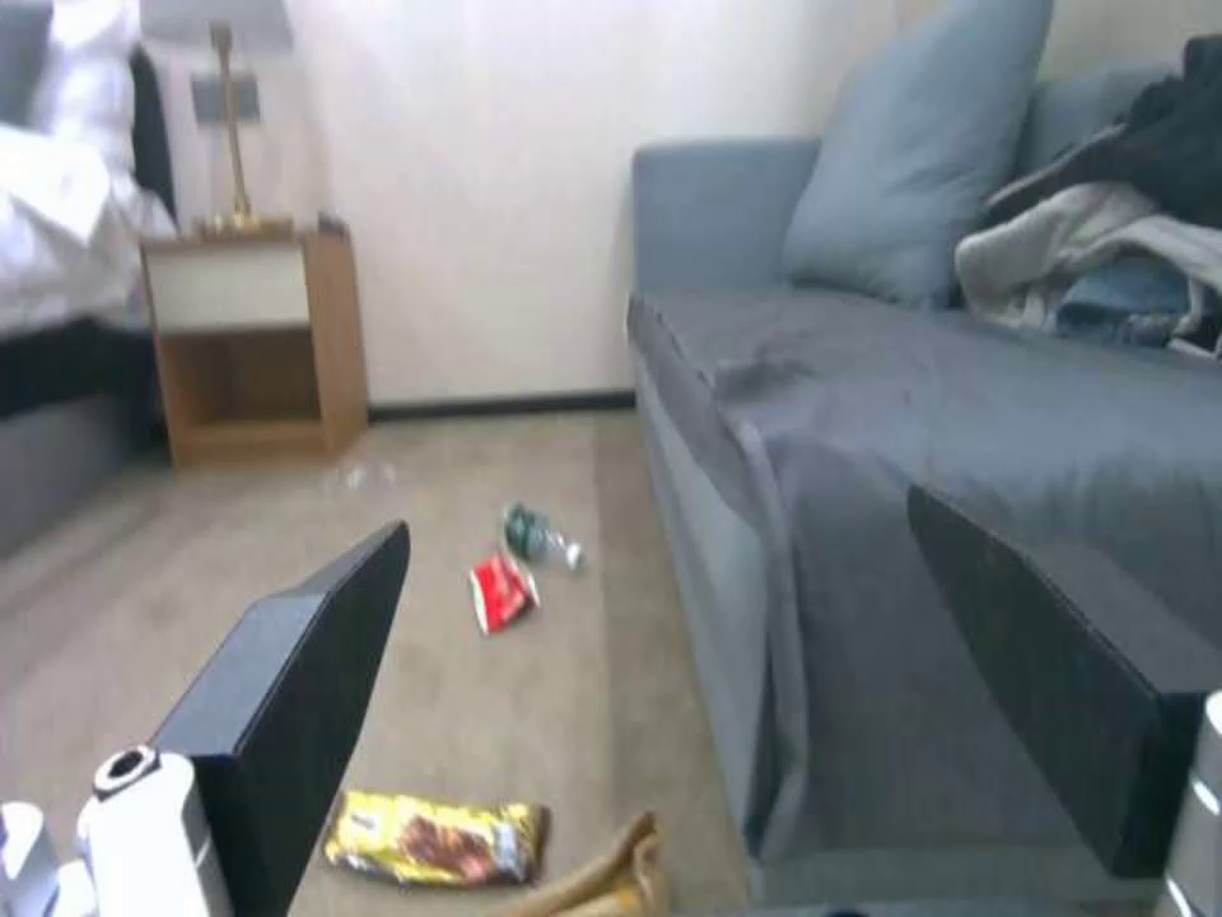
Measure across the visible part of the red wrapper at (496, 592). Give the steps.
Actual span ≈ 8.9 cm
Edges: (475, 607), (526, 573)
Span in pixels = √((526 − 475)² + (607 − 573)²) = 61 px
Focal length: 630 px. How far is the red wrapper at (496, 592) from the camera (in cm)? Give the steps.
Depth = focal length × actual span ÷ span in pixels = 630 × 8.9 ÷ 61 = 91.9 cm
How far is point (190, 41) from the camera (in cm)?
150.1
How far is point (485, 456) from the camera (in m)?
1.614
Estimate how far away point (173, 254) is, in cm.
147.4
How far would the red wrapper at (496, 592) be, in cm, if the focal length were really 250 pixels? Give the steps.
Depth = focal length × actual span ÷ span in pixels = 250 × 8.9 ÷ 61 = 36.5 cm
